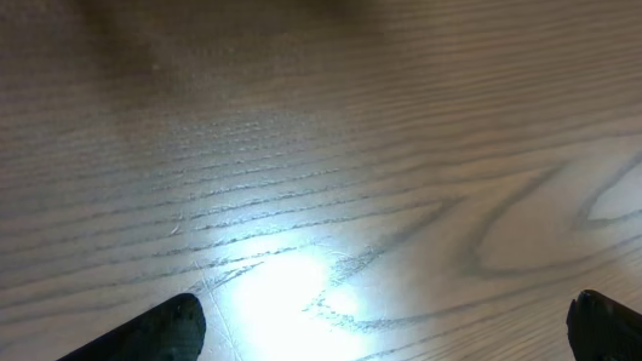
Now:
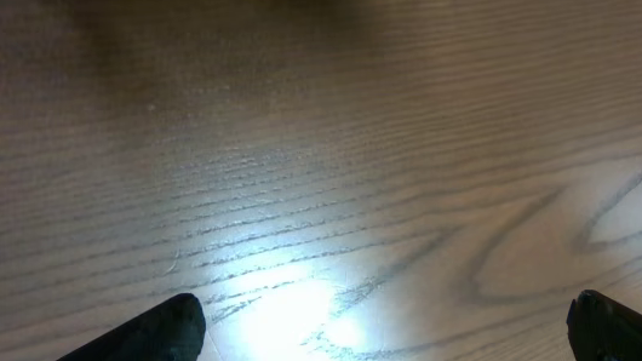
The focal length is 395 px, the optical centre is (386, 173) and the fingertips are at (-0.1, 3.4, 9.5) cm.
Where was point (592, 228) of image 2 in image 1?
[593, 205]
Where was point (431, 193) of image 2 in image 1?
[434, 163]
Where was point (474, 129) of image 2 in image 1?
[478, 99]
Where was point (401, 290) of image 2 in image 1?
[402, 259]
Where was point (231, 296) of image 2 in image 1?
[234, 260]
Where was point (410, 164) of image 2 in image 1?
[413, 133]
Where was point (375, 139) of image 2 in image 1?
[378, 107]
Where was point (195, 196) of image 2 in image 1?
[199, 159]
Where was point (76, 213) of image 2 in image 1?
[81, 172]
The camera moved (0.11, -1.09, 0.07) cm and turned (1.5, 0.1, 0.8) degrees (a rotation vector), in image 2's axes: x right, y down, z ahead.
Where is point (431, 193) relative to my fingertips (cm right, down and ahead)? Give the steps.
In image 1: (434, 163)
Lens distortion: small
Corrected for the turn = (434, 163) rotated by (-1.5, -0.1, -0.8) degrees = (433, 173)
Parallax in y = 173 − 193 = -20 px
Pixels from centre = 173 − 173 = 0 px
Depth = (focal length × move down − pixels from centre × move ahead) ÷ parallax = (395 × (-1.09) − 0 × 0.07) ÷ (-20) = (-430.55 − 0) ÷ (-20) = -430.55 ÷ (-20) = 21.5 cm
Right of the camera = (x − centre x) × depth ÷ focal length = (431 − 386) × 21.5 ÷ 395 = 2.4 cm
Down from the camera = (y − centre y) × depth ÷ focal length = (193 − 173) × 21.5 ÷ 395 = 1.1 cm
Offset = (right, down, depth) − fingertips = (2.4, 1.1, 21.5) − (-0.1, 3.4, 9.5) = (2.5, -2.3, 12.0) cm
Between the fingers? no
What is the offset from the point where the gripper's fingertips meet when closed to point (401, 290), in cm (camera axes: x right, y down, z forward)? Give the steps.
In image 1: (402, 259)
Lens distortion: small
Corrected for the turn = (402, 259) rotated by (-1.5, -0.1, -0.8) degrees = (403, 270)
Parallax in y = 270 − 290 = -20 px
Pixels from centre = 270 − 173 = 97 px
Depth = (focal length × move down − pixels from centre × move ahead) ÷ parallax = (395 × (-1.09) − 97 × 0.07) ÷ (-20) = (-430.55 − 6.79) ÷ (-20) = -437.34 ÷ (-20) = 21.9 cm
Right of the camera = (x − centre x) × depth ÷ focal length = (401 − 386) × 21.9 ÷ 395 = 0.8 cm
Down from the camera = (y − centre y) × depth ÷ focal length = (290 − 173) × 21.9 ÷ 395 = 6.5 cm
Offset = (right, down, depth) − fingertips = (0.8, 6.5, 21.9) − (-0.1, 3.4, 9.5) = (0.9, 3.1, 12.4) cm
Between the fingers? no
